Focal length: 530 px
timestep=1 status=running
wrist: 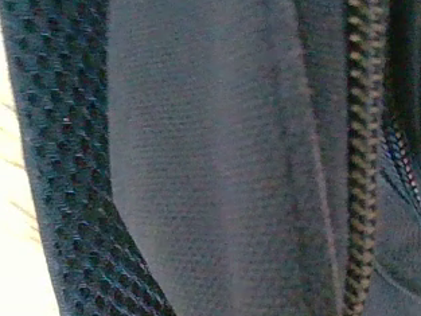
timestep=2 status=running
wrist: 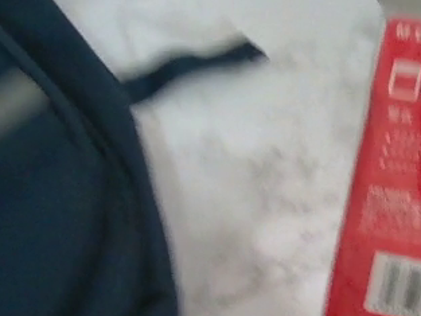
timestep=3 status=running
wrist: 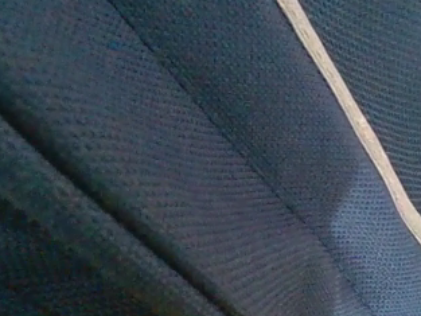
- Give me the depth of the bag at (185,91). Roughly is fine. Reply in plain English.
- 8 centimeters.
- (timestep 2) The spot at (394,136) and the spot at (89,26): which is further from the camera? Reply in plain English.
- My answer is the spot at (89,26).
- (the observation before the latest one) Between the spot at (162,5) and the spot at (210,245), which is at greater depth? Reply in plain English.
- My answer is the spot at (162,5).
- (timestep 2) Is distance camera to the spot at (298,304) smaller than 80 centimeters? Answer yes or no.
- yes
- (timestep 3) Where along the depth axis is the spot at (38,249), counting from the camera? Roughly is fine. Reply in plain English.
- Estimated at 7 centimeters.
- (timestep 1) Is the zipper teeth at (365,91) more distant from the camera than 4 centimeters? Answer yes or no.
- yes
